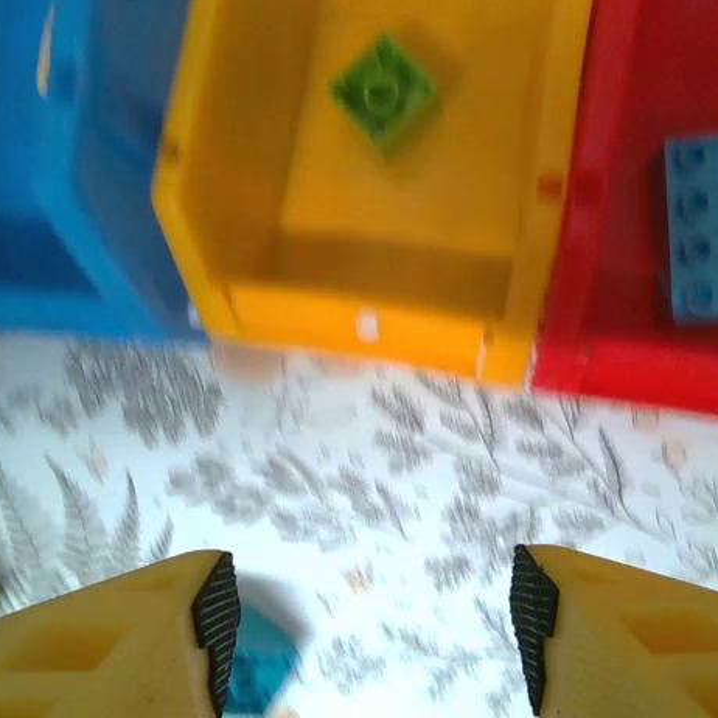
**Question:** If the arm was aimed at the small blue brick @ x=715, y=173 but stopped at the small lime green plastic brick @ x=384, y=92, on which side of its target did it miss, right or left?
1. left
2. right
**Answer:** 1

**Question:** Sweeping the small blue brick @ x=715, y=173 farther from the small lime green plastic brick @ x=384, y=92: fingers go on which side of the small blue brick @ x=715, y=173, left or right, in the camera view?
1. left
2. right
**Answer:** 1

